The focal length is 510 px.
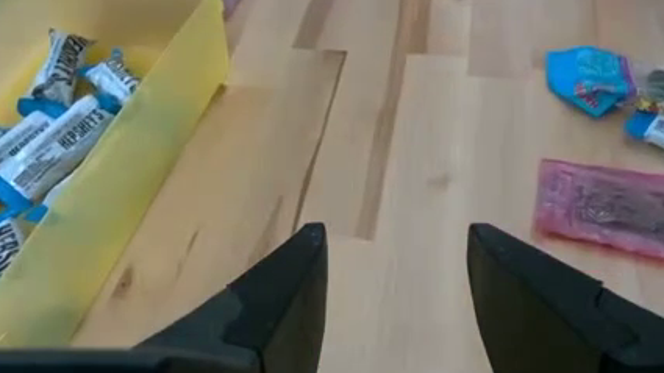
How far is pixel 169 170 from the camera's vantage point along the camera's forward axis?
1.039 ft

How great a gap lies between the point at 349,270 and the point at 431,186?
0.227ft

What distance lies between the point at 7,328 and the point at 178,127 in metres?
0.143

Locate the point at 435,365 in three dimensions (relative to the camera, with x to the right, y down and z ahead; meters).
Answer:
(0.046, 0.080, 0.230)

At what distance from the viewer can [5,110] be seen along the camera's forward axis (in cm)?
37.1

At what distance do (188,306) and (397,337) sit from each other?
10.6cm

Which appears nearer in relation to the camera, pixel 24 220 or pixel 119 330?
pixel 119 330

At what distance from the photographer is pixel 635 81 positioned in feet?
1.010

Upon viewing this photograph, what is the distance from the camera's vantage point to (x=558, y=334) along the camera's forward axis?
69 millimetres

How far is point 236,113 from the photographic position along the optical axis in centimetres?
34.1

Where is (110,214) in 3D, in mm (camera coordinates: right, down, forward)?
(-115, 14, 268)

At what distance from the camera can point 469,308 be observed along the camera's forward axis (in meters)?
0.244

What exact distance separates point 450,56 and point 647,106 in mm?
128

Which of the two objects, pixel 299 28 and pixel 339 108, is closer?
pixel 339 108

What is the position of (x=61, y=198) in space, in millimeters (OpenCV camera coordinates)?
(-121, 5, 232)

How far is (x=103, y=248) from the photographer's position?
270 mm

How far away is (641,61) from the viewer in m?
0.327

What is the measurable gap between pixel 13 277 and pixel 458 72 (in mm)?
277

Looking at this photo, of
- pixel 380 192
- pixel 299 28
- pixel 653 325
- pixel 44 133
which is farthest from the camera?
pixel 299 28

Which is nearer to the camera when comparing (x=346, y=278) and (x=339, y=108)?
(x=346, y=278)

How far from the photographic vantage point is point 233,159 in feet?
1.042

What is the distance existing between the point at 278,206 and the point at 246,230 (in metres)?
0.023

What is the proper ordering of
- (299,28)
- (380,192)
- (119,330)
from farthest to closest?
(299,28) > (380,192) > (119,330)
